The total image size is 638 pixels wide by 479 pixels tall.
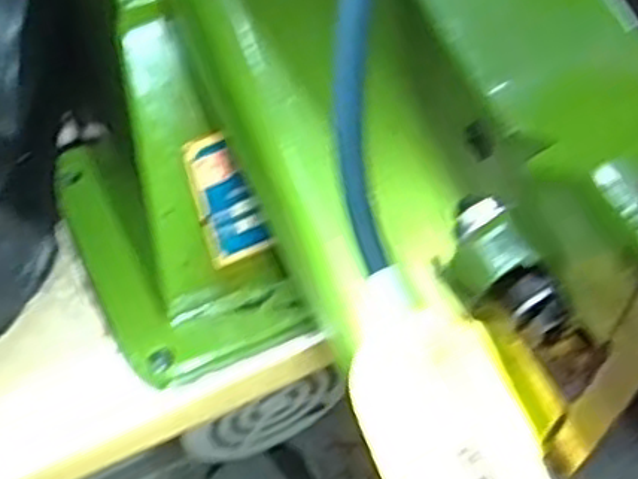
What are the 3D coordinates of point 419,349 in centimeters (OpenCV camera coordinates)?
(2.4, 2.6, 21.9)

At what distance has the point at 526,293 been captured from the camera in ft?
0.67

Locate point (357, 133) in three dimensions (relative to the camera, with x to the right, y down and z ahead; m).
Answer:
(0.009, -0.027, 0.227)

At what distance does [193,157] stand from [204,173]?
0.01 m

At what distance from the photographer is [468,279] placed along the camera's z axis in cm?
21.1

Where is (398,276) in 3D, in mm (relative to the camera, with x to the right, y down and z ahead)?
(20, 9, 228)

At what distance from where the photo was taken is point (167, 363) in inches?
20.65

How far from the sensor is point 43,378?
527mm

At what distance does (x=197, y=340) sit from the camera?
534 mm

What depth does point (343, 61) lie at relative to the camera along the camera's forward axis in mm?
224

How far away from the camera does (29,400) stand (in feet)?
1.71

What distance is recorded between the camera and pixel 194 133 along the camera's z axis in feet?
1.58

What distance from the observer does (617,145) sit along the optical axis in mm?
230
